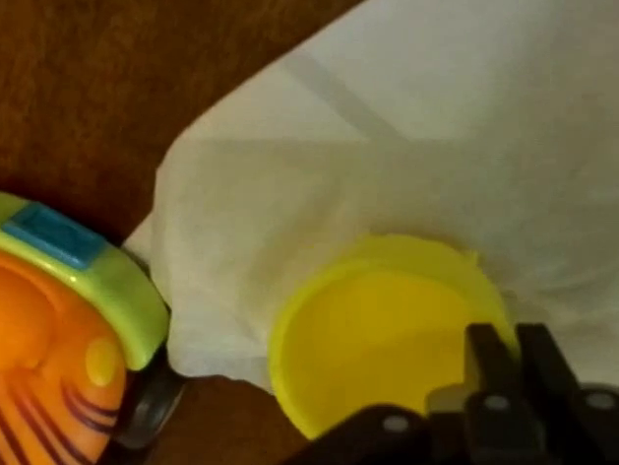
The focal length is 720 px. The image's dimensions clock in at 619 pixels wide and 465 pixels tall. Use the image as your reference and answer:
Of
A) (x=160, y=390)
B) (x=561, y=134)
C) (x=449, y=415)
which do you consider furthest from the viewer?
(x=160, y=390)

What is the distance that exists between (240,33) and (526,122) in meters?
0.07

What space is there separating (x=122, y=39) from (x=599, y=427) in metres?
0.14

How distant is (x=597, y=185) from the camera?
160 mm

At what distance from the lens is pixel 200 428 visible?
0.25 metres

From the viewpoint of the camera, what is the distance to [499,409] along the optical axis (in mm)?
121

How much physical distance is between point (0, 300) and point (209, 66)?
0.08m

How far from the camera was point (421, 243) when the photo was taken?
0.17 meters

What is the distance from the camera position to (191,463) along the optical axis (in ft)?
0.85

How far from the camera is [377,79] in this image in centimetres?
16.2

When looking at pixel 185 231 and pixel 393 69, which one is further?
pixel 185 231

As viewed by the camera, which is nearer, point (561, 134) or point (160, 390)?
point (561, 134)

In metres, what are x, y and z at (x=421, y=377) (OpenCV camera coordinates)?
(0.028, 0.036, 0.175)

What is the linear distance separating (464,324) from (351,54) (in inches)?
2.68

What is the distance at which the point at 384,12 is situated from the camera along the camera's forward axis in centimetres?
15.8

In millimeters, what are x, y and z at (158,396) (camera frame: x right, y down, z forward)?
(-44, 48, 215)

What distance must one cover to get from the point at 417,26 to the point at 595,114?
0.141ft

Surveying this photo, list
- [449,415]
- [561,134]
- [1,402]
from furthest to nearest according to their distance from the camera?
[1,402], [561,134], [449,415]

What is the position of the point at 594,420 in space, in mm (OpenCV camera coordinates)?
(48, 32, 116)

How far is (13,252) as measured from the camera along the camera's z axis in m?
0.19

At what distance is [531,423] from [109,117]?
0.432 ft

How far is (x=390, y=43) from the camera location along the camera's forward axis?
0.16 metres

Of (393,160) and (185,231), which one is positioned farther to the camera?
(185,231)
